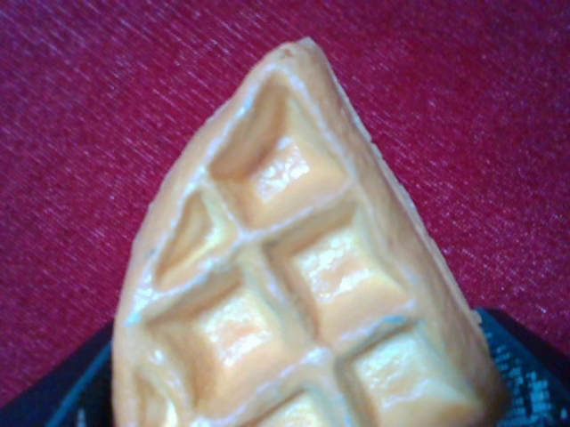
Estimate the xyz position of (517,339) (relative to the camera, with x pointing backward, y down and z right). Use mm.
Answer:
(-105, 24, 45)

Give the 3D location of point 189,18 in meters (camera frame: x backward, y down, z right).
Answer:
(-0.125, -0.046, -0.022)

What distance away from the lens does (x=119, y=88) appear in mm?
125

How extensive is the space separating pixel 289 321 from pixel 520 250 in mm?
69

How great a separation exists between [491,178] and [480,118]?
0.56 inches

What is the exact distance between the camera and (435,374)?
83 millimetres

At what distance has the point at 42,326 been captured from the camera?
124 mm

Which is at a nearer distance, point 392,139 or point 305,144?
point 305,144

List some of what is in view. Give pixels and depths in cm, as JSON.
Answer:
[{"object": "slice", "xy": [294, 268], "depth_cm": 8.6}]

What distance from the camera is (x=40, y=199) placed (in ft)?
0.409

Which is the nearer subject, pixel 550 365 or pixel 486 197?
pixel 550 365

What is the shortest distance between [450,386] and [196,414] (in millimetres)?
39

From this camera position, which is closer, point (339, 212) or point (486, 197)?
point (339, 212)

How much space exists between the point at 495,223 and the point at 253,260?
6.9cm

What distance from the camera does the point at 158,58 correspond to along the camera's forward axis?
125 millimetres

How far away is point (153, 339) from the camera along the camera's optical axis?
0.083 m

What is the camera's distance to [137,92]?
124 millimetres

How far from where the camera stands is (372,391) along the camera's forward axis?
3.24 inches
